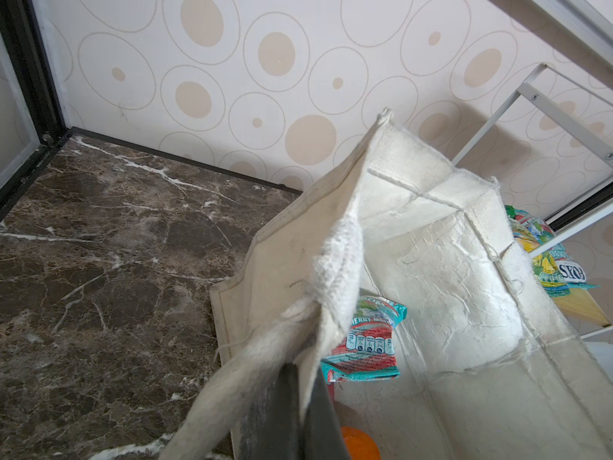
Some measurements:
<question>Distance of pixel (323, 317) from the lens? Roughly is fine. Answer in a sentence.</question>
<answer>The camera sees pixel (323, 317) at a depth of 8 centimetres.</answer>
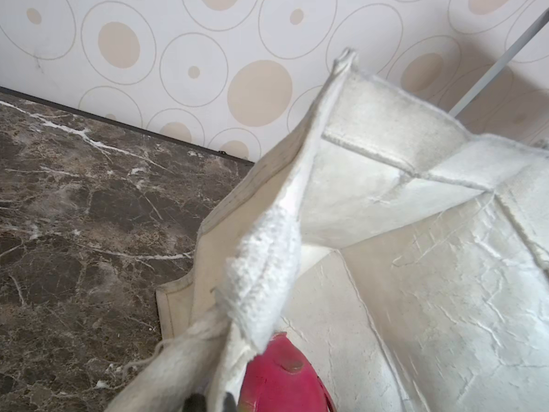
<question>Distance of pixel (48, 184) from the lens? Roughly is fine. Answer in a sentence.</question>
<answer>The camera sees pixel (48, 184) at a depth of 34 centimetres.</answer>
